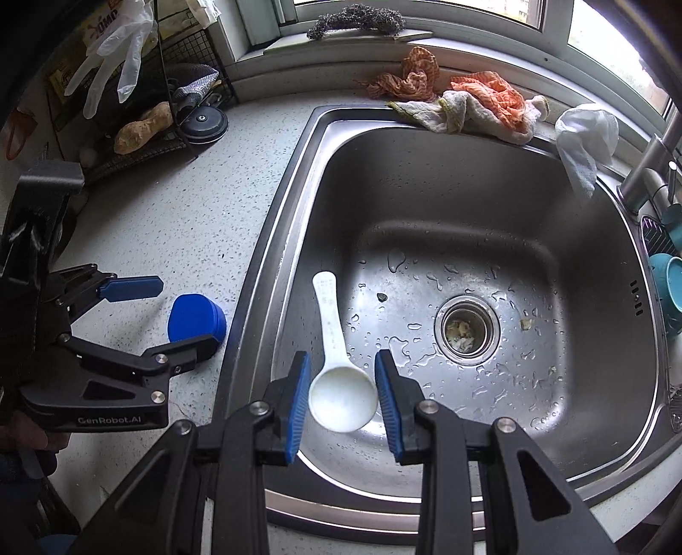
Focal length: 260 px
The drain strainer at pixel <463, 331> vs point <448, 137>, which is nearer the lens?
point <448, 137>
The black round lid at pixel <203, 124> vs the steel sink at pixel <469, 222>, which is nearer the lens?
black round lid
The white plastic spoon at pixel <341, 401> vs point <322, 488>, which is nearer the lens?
white plastic spoon at pixel <341, 401>
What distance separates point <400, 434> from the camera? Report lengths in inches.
3
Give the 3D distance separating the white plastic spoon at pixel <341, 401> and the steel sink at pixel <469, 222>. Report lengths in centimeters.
36
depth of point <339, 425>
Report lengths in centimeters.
10
